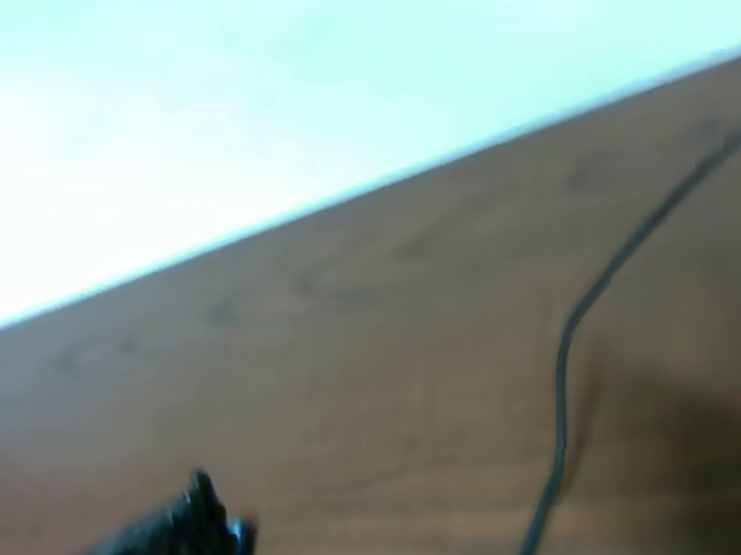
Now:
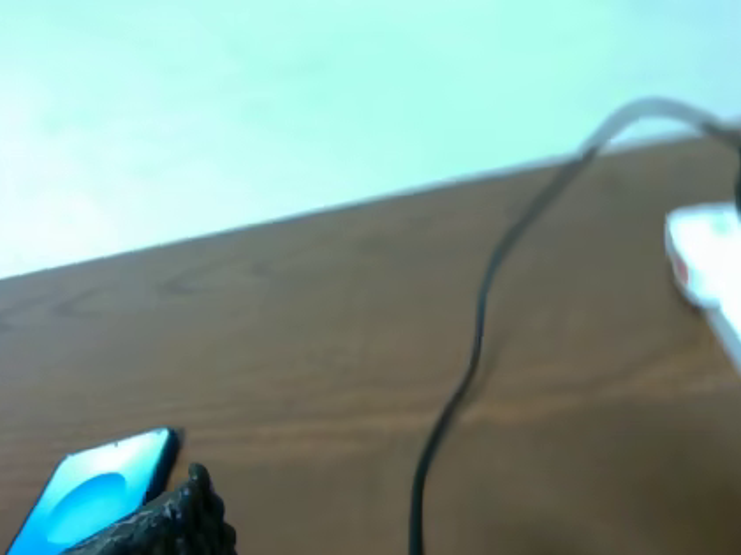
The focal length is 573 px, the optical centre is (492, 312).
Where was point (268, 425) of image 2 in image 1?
[339, 519]
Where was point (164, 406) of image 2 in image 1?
[232, 485]
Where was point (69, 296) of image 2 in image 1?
[127, 327]
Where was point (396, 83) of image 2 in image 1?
[420, 35]
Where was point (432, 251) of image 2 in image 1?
[492, 252]
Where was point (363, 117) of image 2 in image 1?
[387, 82]
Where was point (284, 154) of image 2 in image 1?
[307, 139]
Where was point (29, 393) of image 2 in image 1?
[106, 461]
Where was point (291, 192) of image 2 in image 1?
[324, 179]
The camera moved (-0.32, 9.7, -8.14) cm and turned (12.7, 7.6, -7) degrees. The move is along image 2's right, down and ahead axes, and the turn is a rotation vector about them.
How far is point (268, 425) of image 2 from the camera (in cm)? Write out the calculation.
Match in image 1: (339, 519)
Lens distortion: small
With the camera's turn undone = (339, 519) rotated by (-12.7, -7.6, 7) degrees = (193, 664)
Disparity in y = 664 − 425 = 239 px
Pixels from centre = 664 − 312 = 352 px
Depth = (focal length × move down − pixels from centre × move ahead) ÷ disparity = (573 × 9.7 − 352 × (-8.14)) ÷ 239 = (5558.1 − (-2865.28)) ÷ 239 = 8423.38 ÷ 239 = 35.2 cm
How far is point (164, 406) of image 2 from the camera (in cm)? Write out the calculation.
Match in image 1: (232, 485)
Lens distortion: small
With the camera's turn undone = (232, 485) rotated by (-12.7, -7.6, 7) degrees = (70, 611)
Disparity in y = 611 − 406 = 205 px
Pixels from centre = 611 − 312 = 299 px
Depth = (focal length × move down − pixels from centre × move ahead) ÷ disparity = (573 × 9.7 − 299 × (-8.14)) ÷ 205 = (5558.1 − (-2433.86)) ÷ 205 = 7991.96 ÷ 205 = 39.0 cm
